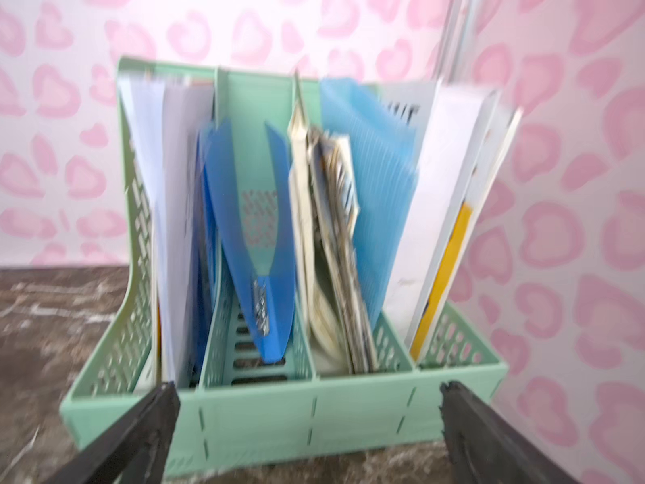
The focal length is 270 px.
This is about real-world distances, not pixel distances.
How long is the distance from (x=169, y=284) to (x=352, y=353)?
0.162 m

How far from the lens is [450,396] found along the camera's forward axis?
3.61 inches

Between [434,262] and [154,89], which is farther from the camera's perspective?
[434,262]

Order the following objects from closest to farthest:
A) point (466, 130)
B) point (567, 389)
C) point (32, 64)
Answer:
point (466, 130) < point (567, 389) < point (32, 64)

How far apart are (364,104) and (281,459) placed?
0.275 metres

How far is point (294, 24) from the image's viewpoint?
1.231ft

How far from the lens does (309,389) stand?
0.638 ft

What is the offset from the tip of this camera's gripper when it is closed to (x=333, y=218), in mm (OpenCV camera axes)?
(12, -67, 98)

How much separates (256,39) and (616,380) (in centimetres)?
53.6

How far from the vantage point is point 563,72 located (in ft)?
1.002

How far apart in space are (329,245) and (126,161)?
204 millimetres

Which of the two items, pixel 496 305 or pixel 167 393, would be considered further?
pixel 496 305

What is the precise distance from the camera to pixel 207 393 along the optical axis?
179 mm

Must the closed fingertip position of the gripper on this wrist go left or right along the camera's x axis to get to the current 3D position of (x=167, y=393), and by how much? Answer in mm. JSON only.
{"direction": "left", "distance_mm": 47}

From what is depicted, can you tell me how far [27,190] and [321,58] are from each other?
0.480 metres

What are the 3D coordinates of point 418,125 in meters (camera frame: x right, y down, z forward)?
(0.075, -0.085, 0.218)

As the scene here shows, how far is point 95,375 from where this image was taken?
191mm

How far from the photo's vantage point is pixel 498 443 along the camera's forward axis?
0.070m

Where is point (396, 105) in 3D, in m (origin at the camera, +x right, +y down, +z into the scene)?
(0.066, -0.115, 0.251)

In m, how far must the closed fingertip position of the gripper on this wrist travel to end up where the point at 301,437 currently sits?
0.158

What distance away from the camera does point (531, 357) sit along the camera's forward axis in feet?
1.110

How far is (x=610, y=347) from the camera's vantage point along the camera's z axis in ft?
0.885

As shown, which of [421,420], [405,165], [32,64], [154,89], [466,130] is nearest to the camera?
[154,89]

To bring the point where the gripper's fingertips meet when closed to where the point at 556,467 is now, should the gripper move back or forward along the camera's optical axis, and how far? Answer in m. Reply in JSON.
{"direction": "back", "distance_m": 0.030}

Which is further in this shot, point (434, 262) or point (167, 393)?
point (434, 262)

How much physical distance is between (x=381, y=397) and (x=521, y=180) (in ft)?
0.996

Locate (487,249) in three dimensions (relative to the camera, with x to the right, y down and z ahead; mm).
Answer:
(231, 10, 399)
